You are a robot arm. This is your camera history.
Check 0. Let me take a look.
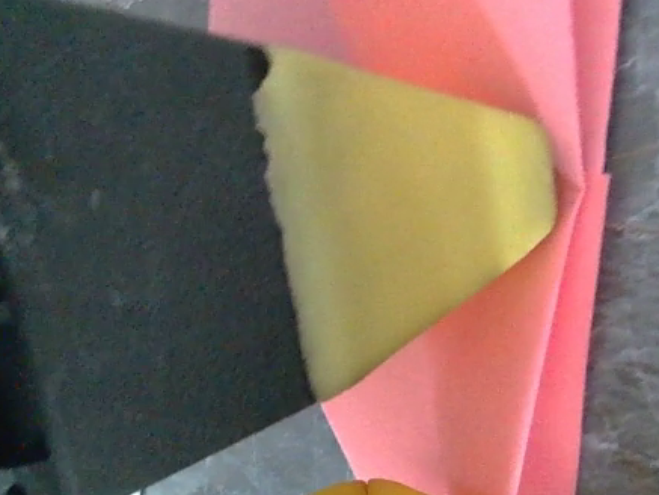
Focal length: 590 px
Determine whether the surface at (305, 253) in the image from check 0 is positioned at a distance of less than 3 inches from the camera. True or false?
True
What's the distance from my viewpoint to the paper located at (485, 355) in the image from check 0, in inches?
3.5
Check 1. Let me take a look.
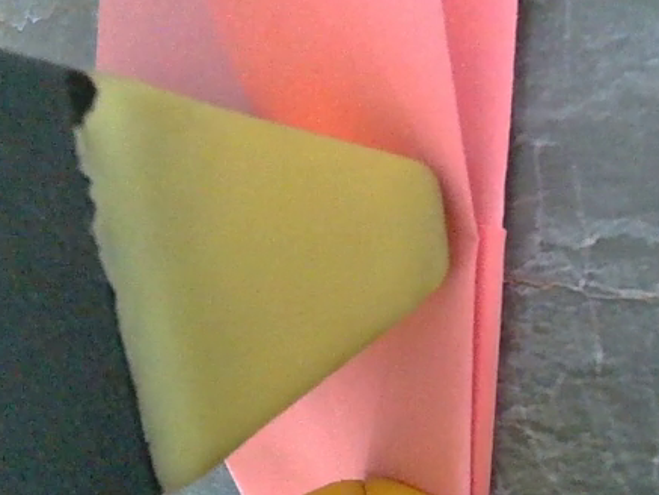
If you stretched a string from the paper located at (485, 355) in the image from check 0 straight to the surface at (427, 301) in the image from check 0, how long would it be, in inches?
1.2
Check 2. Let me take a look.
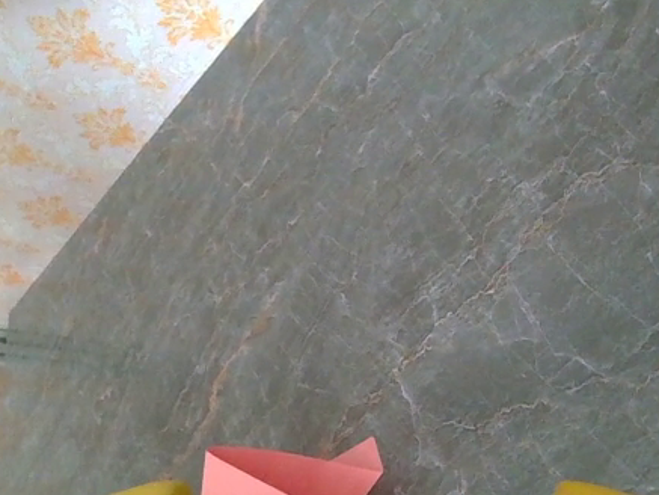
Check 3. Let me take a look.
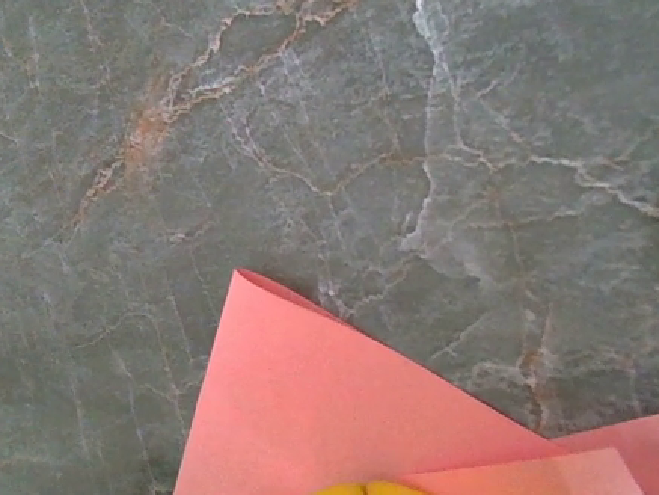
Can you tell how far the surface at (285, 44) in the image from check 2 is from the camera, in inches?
16.6
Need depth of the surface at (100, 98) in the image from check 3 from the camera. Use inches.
5.0
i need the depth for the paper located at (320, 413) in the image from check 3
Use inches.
3.7
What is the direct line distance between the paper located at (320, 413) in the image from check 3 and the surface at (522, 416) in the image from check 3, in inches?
1.3
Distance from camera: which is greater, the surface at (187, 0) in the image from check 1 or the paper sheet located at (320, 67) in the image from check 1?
surface at (187, 0) in the image from check 1
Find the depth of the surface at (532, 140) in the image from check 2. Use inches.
9.7
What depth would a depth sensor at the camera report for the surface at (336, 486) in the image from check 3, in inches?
3.3
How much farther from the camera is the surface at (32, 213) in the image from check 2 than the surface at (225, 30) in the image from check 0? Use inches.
19.4
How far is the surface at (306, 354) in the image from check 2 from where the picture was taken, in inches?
12.6
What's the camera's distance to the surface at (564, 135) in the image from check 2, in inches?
9.3
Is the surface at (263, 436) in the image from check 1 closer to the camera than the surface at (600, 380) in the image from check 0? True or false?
False
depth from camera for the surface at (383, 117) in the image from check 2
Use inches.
12.7
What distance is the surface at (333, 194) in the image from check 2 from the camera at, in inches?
13.3
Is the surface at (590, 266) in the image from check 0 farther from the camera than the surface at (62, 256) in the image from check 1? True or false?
True
